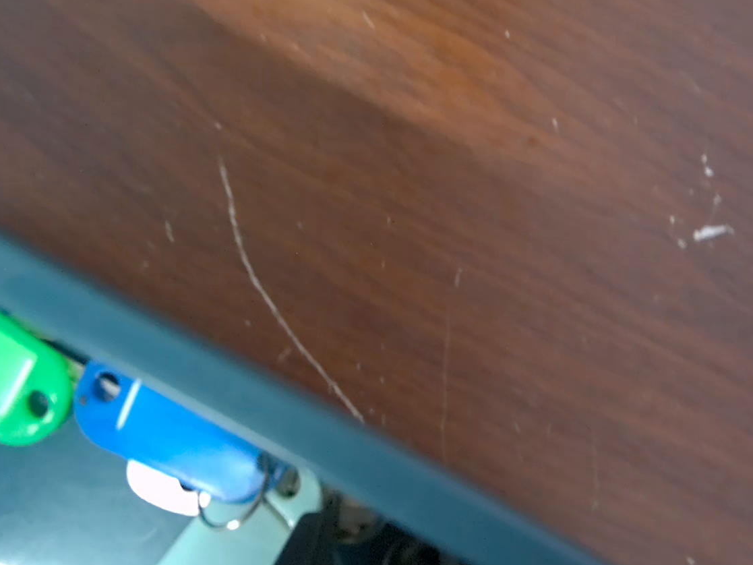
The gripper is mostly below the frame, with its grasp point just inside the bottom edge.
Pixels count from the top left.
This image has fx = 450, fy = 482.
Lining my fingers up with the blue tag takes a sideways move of 5.3 cm left.
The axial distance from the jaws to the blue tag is 1.6 cm.
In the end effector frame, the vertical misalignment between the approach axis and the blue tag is 1.4 cm up.
